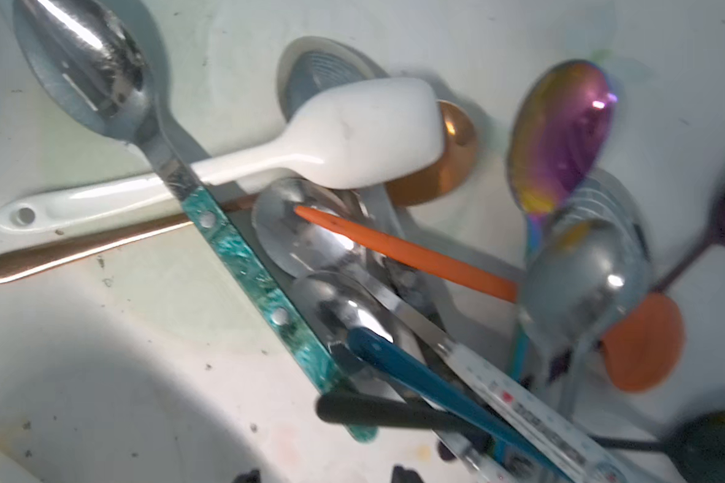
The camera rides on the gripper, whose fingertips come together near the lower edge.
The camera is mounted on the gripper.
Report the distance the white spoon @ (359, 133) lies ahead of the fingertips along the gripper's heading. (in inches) 4.1 in ahead.
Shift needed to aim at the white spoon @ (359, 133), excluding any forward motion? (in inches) You'd go 0.7 in right and 2.0 in up.
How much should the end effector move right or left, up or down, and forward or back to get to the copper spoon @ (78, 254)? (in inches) Shift 4.0 in left, 0.2 in up and 3.8 in forward.
